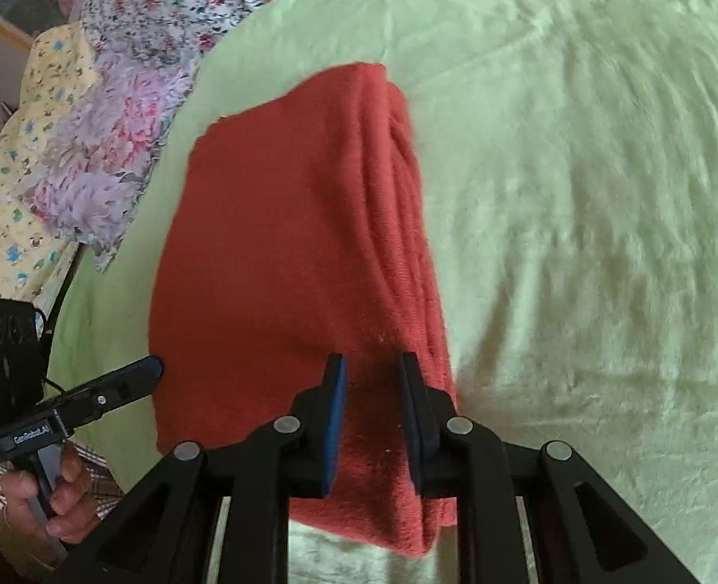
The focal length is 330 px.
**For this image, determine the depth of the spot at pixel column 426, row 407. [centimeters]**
Depth: 9 cm.

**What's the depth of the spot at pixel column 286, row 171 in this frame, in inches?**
Its depth is about 8 in.

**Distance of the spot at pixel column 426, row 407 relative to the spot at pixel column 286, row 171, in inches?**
Just about 6 in.

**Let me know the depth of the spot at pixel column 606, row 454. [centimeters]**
9 cm or so.

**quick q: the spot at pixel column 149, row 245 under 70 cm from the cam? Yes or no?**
yes

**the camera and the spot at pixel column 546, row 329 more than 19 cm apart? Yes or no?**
no

